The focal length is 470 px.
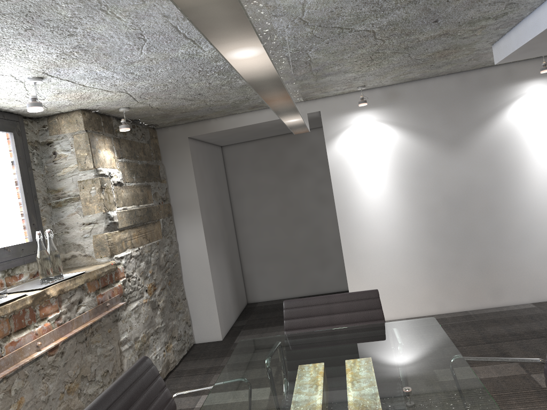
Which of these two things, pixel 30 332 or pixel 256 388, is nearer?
pixel 256 388

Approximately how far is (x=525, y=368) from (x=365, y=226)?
1.79 m

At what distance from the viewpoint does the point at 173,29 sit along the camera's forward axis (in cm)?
205

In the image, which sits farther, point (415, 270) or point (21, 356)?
point (415, 270)

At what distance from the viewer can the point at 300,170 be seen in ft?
19.1

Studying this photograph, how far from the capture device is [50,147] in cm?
331

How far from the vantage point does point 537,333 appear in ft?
11.7

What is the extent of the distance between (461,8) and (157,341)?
3.16 metres

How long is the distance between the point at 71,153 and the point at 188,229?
5.17ft

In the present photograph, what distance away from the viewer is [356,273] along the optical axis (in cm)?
445

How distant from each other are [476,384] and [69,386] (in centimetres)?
215

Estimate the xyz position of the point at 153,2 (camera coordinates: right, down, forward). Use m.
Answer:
(-0.44, -0.75, 1.75)

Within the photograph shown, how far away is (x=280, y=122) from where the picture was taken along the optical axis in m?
4.71

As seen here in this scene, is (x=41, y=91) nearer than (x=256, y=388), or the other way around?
(x=256, y=388)

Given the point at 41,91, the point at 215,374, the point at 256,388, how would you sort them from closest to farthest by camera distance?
1. the point at 256,388
2. the point at 41,91
3. the point at 215,374

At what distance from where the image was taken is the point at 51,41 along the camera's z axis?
196 centimetres

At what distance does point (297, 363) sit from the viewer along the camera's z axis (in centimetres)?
186

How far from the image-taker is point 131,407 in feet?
5.23

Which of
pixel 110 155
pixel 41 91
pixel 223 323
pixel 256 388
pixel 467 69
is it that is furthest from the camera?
pixel 223 323

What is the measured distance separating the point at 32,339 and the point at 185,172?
248 cm

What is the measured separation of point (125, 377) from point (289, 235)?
4.29 meters

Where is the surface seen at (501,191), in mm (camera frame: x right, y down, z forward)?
(2039, -117, 4241)

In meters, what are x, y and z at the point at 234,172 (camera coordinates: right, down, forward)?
(-0.48, -0.40, 5.92)
